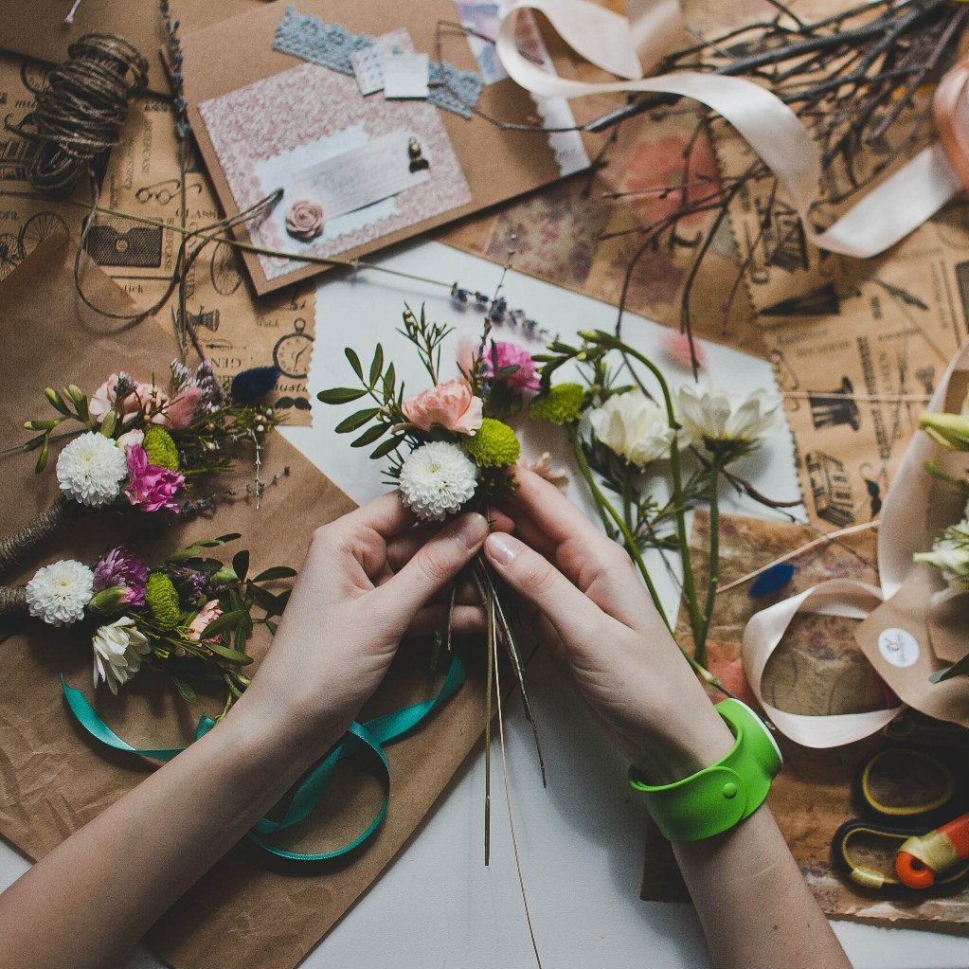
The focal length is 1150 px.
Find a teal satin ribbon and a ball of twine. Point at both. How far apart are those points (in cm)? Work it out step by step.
Teal satin ribbon: at (317, 775), depth ≈ 55.6 cm
Ball of twine: at (80, 108), depth ≈ 57.7 cm
Gap in the image plane ≈ 35.0 cm
Depth gap = 57.7 − 55.6 = 2.1 cm
Total distance = √(gap in the image plane² + depth gap²) = √(35.0² + 2.1²) = 35.1 cm
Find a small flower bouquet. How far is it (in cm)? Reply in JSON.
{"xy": [141, 445], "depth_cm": 55.3}
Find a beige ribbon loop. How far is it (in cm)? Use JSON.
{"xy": [770, 638], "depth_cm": 58.9}
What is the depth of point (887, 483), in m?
0.624
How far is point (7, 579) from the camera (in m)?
0.563
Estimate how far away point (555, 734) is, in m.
0.590
